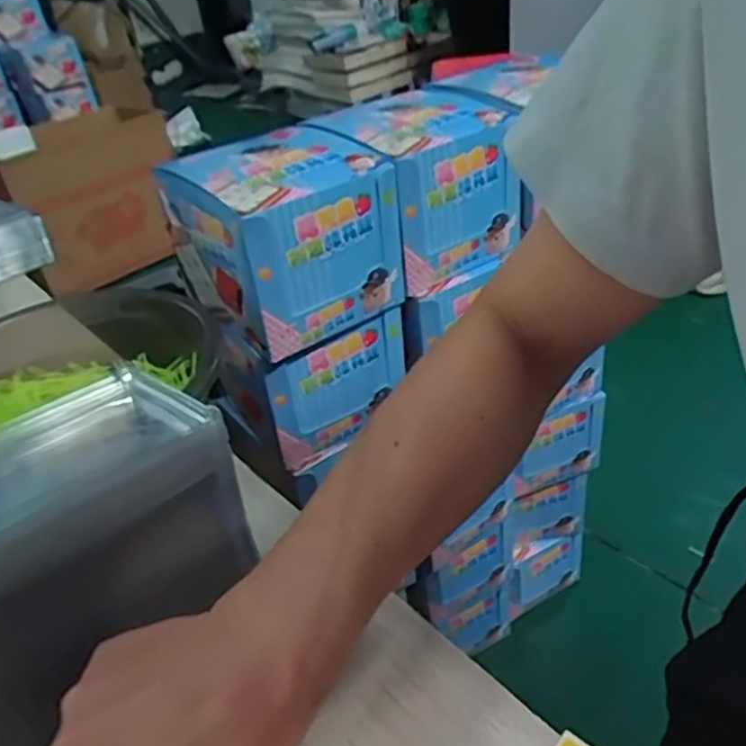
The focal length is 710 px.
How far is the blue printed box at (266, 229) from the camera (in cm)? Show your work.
Edge pixels: (185, 274), (399, 206)
Real size ≈ 19.7 cm
Apparent size = √((399 - 185)² + (274 - 206)²) = 225 px
Depth = focal length · real size / apparent size = 710 · 19.7 / 225 = 62.2 cm
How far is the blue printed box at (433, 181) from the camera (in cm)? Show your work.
Edge pixels: (397, 94), (489, 257)
Real size ≈ 18.1 cm
Apparent size = √((489 - 397)² + (257 - 94)²) = 187 px
Depth = focal length · real size / apparent size = 710 · 18.1 / 187 = 68.7 cm
